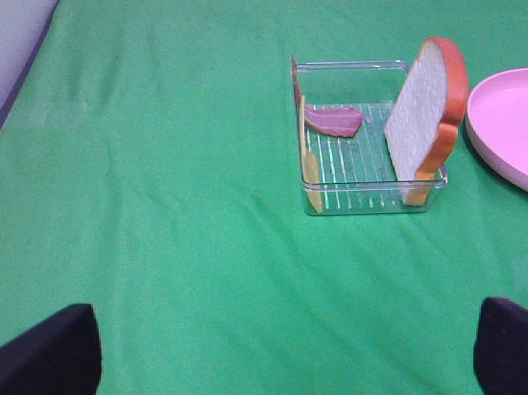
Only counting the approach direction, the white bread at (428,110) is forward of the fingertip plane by 0.315 metres.
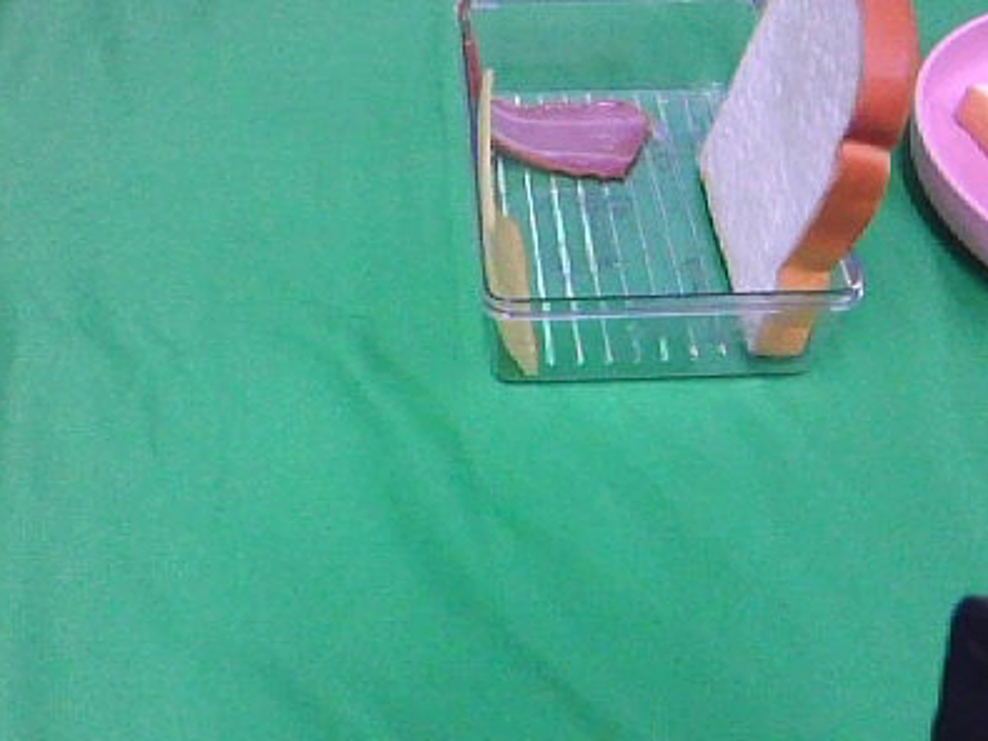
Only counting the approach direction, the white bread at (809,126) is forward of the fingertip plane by 0.318 metres.
